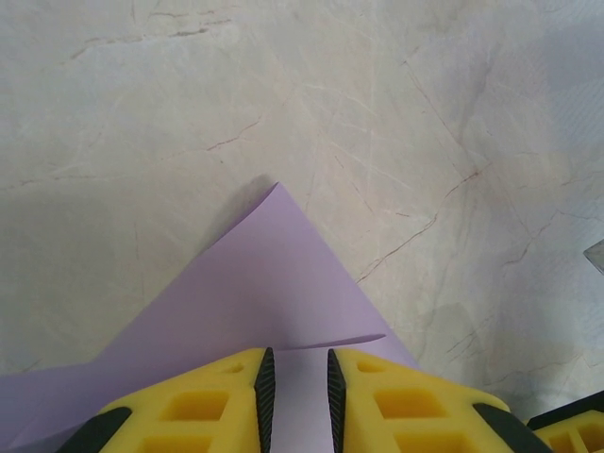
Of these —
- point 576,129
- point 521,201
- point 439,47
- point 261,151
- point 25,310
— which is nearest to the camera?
point 25,310

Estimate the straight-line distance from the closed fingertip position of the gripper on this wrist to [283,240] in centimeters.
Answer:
3.3

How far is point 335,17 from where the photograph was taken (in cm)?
11.6

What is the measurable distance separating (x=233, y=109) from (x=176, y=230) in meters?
0.034

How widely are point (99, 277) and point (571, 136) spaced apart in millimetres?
260

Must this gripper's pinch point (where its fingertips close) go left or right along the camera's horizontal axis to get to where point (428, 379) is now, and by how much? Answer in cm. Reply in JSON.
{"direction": "right", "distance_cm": 2.5}

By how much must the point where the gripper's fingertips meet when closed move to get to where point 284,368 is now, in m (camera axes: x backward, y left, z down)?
(-0.007, 0.004, 0.003)

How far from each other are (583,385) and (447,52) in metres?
0.205

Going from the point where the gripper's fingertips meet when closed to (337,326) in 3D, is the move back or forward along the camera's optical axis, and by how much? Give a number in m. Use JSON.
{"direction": "forward", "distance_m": 0.018}

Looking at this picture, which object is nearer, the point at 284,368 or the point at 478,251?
the point at 284,368

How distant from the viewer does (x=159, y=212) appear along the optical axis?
83 millimetres

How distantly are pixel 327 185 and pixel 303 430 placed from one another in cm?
7.0

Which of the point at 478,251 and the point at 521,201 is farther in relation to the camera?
the point at 521,201

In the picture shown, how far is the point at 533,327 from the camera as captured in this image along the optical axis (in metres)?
0.182

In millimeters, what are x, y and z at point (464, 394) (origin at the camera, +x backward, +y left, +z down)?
(-66, -30, 30)

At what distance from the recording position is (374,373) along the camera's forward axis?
75 millimetres

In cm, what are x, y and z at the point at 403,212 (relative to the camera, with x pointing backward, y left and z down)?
(-13.0, -3.8, -0.5)

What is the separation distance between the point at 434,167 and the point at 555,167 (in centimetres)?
11.2

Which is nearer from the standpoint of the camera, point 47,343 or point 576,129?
point 47,343

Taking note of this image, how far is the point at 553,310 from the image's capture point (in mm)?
196

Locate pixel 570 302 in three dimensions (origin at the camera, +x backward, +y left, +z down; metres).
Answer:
(-0.208, -0.156, 0.043)

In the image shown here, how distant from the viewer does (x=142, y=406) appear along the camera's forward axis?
6.4cm

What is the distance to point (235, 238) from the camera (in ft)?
0.307

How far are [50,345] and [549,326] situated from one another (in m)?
0.219

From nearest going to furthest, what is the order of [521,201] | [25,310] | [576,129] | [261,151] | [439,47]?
[25,310], [261,151], [439,47], [521,201], [576,129]

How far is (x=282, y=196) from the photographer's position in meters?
0.102

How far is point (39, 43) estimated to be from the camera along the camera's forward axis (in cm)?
7.2
